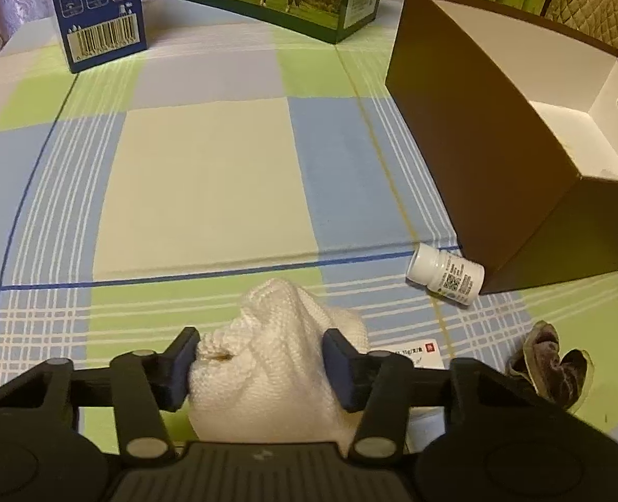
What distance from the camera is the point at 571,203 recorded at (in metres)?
0.17

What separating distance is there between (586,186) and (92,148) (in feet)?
1.12

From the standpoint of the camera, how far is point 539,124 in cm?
17.7

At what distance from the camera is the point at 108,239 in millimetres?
235

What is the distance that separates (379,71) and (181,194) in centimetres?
26.2

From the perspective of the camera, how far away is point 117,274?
22.3 centimetres

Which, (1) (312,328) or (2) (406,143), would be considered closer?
(1) (312,328)

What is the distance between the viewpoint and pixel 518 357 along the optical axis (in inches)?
8.69

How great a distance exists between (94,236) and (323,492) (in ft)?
0.78

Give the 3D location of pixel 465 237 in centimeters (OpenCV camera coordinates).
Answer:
(11.4, -0.9, 26.7)

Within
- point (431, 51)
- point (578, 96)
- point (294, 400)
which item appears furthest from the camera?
point (578, 96)

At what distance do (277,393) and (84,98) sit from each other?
13.35 inches

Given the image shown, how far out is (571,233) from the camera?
199mm

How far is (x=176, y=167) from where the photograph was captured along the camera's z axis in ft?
0.91

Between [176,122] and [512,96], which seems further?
[176,122]

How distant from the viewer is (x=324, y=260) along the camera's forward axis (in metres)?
0.25

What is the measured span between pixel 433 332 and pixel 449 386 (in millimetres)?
149

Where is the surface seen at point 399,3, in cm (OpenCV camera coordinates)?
(15.9, -40.0, 53.5)

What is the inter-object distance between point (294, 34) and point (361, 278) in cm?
32.4

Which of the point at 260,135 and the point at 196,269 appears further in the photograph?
the point at 260,135

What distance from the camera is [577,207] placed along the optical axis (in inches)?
6.85

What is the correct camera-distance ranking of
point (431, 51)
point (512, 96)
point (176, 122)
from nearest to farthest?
point (512, 96) < point (431, 51) < point (176, 122)

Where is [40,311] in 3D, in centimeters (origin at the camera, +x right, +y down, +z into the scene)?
(-16.6, 3.9, 19.9)
